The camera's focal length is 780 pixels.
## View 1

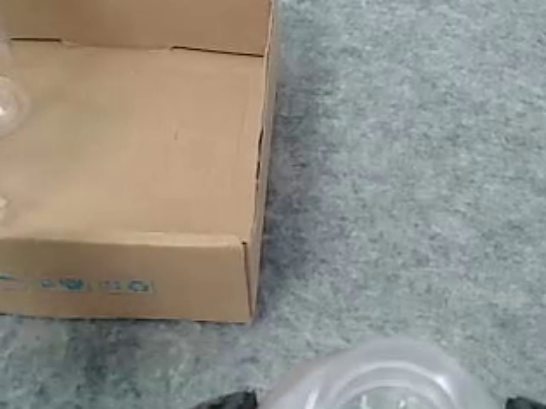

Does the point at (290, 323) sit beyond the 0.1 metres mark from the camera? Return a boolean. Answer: true
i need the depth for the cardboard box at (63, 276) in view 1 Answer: 0.281 metres
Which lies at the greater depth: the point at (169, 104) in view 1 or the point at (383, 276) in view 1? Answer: the point at (169, 104) in view 1
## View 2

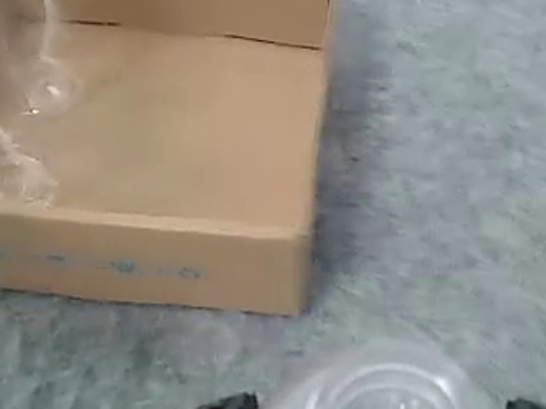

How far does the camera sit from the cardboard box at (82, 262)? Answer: 0.287 metres
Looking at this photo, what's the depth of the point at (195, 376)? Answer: 0.285 metres
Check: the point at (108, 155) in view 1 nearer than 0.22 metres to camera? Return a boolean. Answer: false
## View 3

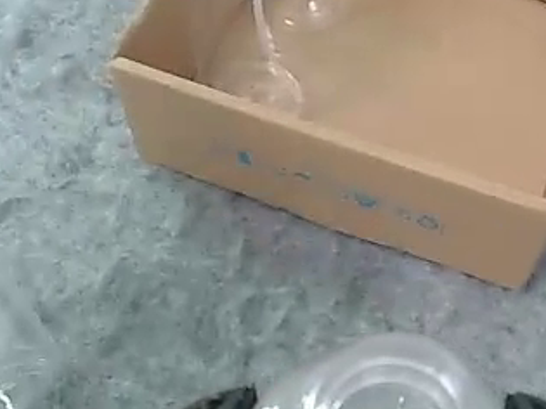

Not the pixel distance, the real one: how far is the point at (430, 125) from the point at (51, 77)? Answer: 0.156 metres
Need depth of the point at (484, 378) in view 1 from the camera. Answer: 0.282 metres
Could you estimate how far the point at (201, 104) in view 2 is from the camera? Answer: 0.362 metres
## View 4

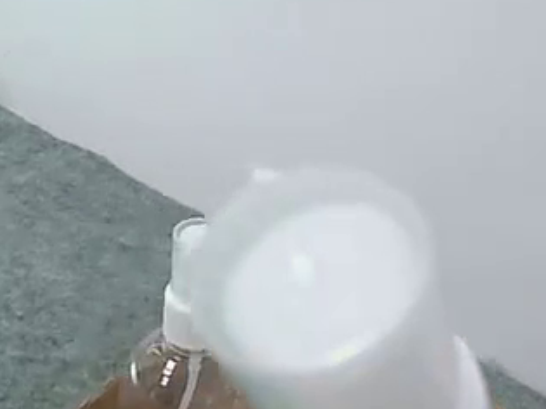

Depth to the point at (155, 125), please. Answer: 0.646 metres
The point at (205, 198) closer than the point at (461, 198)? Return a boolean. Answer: false
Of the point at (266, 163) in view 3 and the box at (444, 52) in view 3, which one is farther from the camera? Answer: the box at (444, 52) in view 3
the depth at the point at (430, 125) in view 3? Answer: 0.314 metres
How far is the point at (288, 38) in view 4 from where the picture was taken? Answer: 0.565 metres
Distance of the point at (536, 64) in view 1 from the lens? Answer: 0.382 metres
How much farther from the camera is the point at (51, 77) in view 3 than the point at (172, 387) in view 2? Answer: 0.057 metres
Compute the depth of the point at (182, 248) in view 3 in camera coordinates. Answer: 0.292 metres
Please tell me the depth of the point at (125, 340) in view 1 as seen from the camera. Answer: 0.301 metres
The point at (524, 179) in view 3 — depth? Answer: 0.299 metres
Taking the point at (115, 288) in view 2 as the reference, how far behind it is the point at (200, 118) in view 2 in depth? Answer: 0.061 metres
